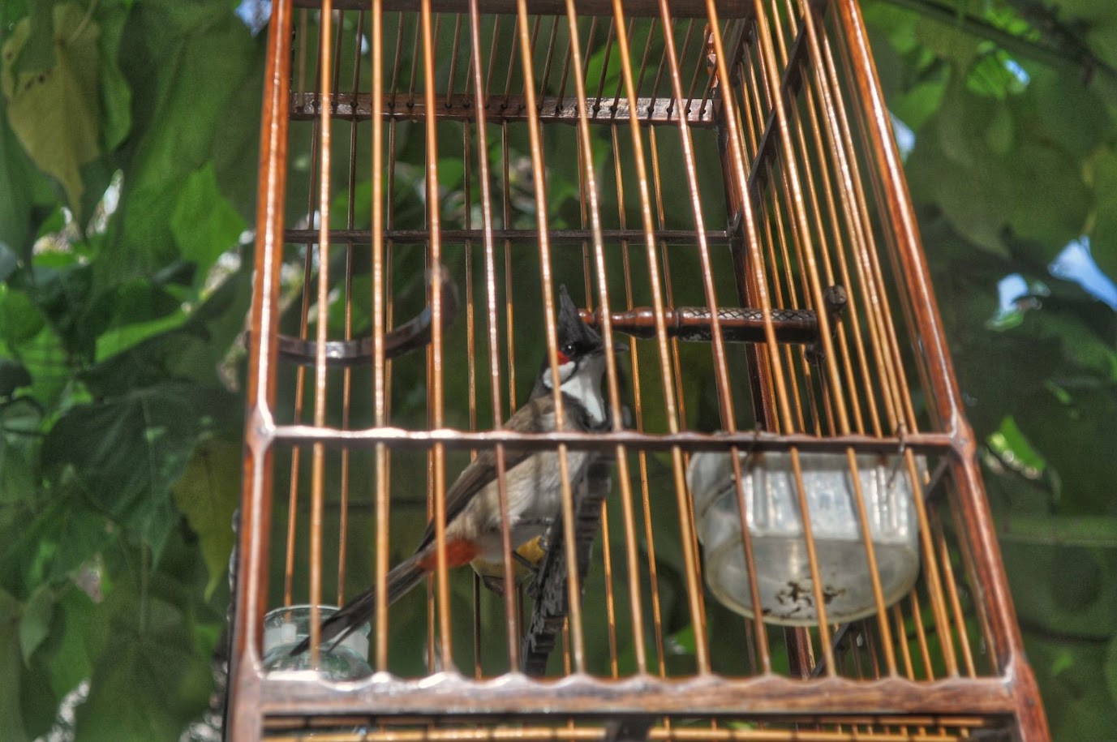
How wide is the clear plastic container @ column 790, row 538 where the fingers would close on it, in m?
0.074m
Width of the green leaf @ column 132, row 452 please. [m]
0.096m
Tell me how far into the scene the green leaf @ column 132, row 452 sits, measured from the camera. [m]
0.998m
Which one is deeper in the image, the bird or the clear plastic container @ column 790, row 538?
The bird
